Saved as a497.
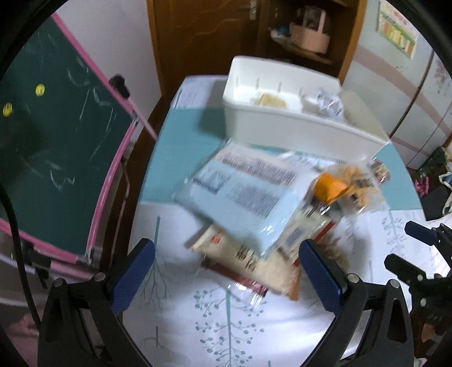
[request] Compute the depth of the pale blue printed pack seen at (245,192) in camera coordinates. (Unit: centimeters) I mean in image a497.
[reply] Looks like 19.1 centimetres.
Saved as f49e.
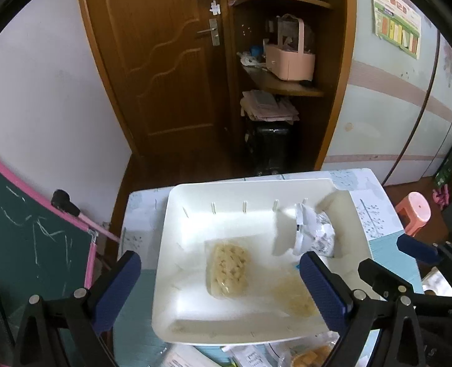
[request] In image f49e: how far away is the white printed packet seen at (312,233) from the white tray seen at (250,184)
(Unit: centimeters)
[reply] Roughly 12.9 centimetres in a straight line.
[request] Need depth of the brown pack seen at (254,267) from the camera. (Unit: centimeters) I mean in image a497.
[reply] Looks like 16.5 centimetres.
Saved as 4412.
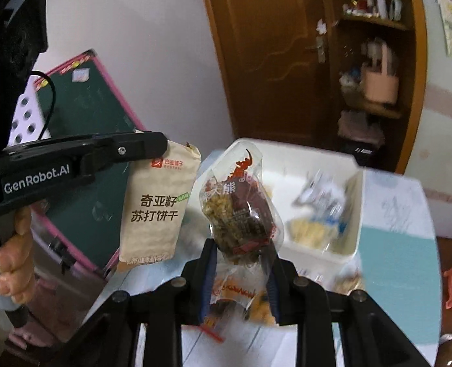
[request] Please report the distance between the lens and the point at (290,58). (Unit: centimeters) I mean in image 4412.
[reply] Depth: 114.1 centimetres.
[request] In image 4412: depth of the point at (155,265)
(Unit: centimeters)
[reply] The camera is 36.0 centimetres from the point at (155,265).
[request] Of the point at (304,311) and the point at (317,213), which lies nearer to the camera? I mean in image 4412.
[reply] The point at (304,311) is closer to the camera.
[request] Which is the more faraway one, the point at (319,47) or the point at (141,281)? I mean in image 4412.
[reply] The point at (319,47) is more distant.
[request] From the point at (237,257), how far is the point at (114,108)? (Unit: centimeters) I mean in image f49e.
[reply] Around 138.7 centimetres, point to point.
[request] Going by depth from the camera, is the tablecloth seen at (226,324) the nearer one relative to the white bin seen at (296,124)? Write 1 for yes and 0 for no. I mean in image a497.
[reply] 1
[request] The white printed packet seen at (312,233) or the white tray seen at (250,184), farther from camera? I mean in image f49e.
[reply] The farther one is the white tray.
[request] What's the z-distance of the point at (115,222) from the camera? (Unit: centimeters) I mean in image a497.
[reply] 83.4 centimetres from the camera.
